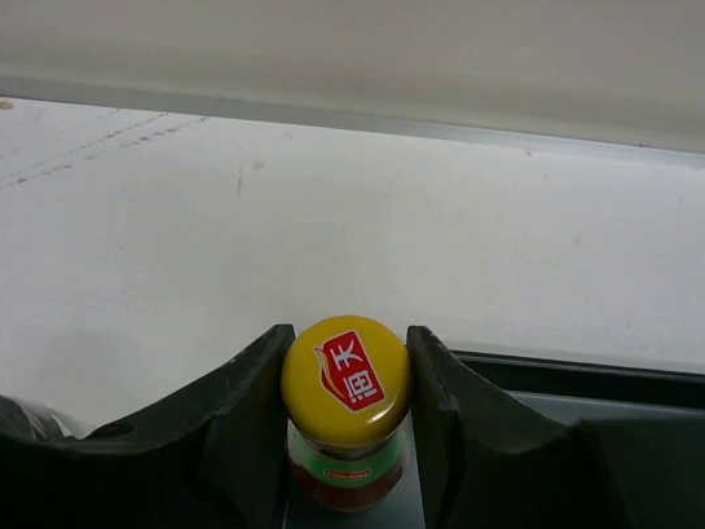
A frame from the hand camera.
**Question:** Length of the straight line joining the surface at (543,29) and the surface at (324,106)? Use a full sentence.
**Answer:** A straight line from the surface at (543,29) to the surface at (324,106) would be 0.180 metres long.

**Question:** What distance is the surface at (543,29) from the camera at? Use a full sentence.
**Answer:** The estimated depth of the surface at (543,29) from the camera is 0.333 metres.

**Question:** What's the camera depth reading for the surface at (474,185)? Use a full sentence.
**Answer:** The surface at (474,185) has a depth from the camera of 0.386 metres.

